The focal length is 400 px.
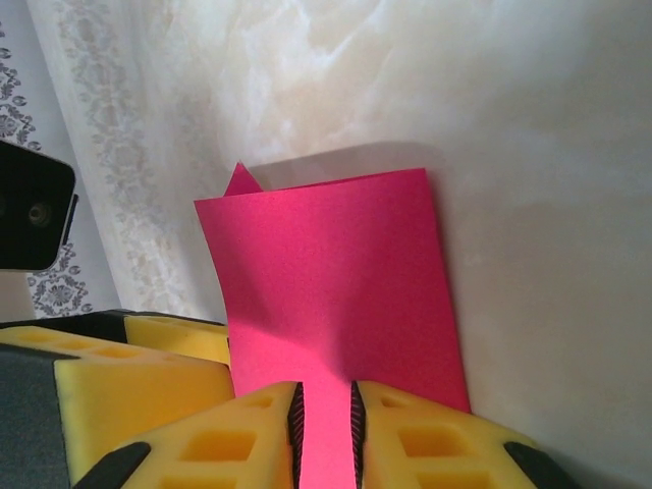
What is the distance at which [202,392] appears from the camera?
0.341 ft

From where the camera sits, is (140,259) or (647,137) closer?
(647,137)

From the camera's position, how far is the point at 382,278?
0.08m

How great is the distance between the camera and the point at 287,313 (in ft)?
0.35

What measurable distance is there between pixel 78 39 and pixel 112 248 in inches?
9.75

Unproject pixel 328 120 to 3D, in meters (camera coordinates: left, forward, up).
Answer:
(0.000, 0.082, 0.026)

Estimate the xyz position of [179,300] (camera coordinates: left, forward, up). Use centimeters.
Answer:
(9.0, 24.5, -3.1)

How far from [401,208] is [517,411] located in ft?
0.12

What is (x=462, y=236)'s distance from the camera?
6.4 cm

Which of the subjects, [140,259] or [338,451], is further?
[140,259]

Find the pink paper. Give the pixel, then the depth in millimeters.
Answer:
(326,275), 89 millimeters

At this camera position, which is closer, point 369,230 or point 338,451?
point 369,230

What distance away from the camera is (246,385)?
0.436 ft

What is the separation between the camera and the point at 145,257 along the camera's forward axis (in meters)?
0.30

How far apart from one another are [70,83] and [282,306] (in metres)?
0.39

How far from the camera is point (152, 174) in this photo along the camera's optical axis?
21.5 cm

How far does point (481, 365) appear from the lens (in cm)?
6.8

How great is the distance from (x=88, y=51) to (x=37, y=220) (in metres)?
0.18
